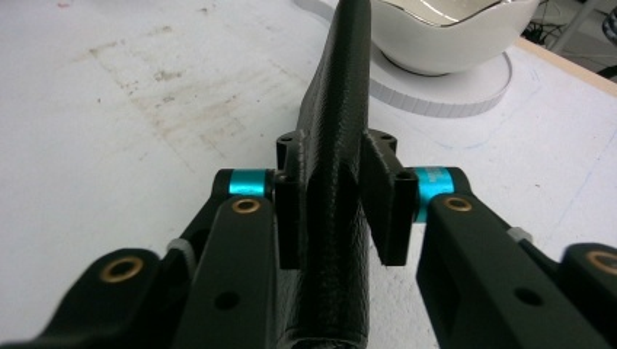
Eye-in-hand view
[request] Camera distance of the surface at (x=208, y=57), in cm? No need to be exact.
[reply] I'd say 29 centimetres.
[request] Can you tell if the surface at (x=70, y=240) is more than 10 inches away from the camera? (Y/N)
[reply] N.
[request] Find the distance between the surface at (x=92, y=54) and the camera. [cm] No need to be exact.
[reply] Looks like 27 centimetres.
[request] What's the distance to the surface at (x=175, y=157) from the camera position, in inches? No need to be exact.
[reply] Somewhere near 8 inches.
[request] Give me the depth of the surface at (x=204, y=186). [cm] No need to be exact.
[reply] The surface at (x=204, y=186) sits about 20 centimetres away.
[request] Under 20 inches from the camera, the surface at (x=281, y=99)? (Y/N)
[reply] Y.
